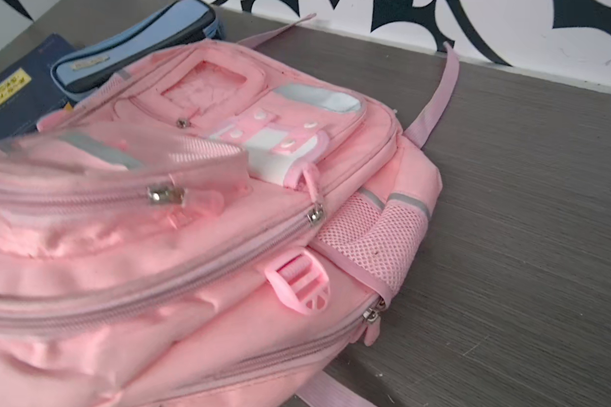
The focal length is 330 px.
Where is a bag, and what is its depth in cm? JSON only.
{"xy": [187, 21], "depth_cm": 49.2}
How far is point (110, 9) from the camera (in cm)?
66.1
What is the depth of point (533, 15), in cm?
36.9
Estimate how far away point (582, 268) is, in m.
0.29
